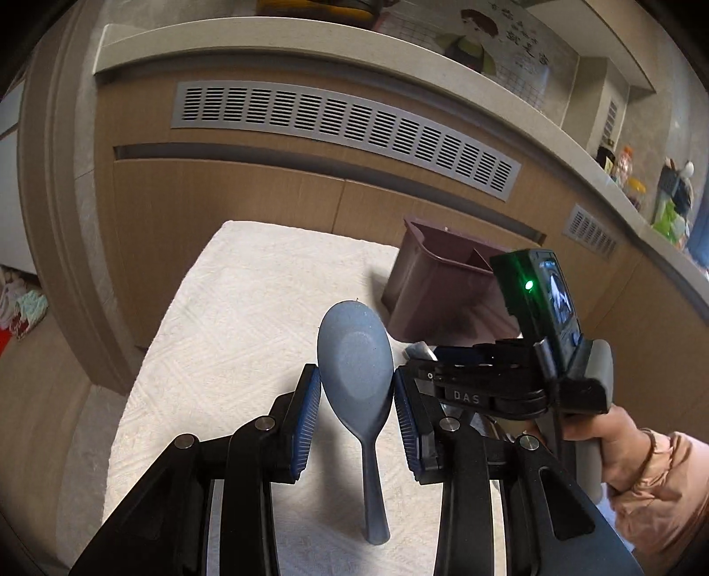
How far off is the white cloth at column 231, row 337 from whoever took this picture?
0.219 m
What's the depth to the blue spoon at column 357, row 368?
0.106 m
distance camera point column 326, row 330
0.111 m
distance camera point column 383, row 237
0.450 m
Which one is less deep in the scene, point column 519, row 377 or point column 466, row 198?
point column 519, row 377
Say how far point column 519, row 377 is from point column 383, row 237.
0.354 m
